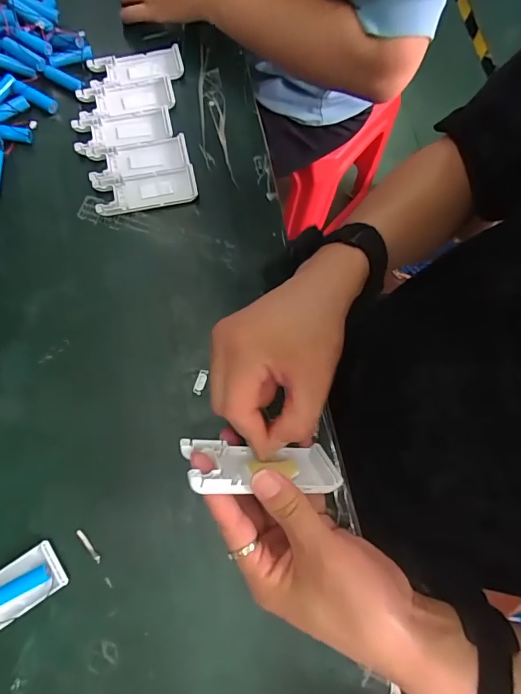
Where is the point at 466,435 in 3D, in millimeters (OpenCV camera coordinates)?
(161, 68, 365)

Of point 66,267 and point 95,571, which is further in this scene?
point 66,267

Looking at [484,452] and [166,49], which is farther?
[166,49]

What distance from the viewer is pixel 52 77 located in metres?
0.452

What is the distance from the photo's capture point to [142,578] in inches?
14.26

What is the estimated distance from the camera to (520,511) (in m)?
0.317

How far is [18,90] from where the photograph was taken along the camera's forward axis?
440 millimetres

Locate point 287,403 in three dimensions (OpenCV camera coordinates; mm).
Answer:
(15, 35, 278)

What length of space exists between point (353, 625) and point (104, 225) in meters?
0.395

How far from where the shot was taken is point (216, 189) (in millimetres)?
453

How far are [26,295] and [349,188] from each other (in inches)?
44.78

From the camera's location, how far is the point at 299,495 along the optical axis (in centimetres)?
26.4

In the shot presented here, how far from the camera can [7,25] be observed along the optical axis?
43.7cm

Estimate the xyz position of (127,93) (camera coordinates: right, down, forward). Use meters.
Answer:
(-0.152, -0.288, 0.461)

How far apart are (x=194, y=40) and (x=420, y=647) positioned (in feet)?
1.951

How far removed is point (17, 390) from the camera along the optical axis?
38.5 cm

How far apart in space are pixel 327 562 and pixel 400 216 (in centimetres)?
26.8

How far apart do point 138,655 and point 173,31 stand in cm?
63.5

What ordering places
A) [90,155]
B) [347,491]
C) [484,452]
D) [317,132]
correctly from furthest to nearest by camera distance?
[317,132], [90,155], [347,491], [484,452]

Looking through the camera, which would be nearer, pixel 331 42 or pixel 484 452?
pixel 484 452

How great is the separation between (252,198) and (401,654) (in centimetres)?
39.7

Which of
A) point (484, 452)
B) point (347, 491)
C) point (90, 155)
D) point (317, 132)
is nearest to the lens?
point (484, 452)

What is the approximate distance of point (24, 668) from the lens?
34.0cm
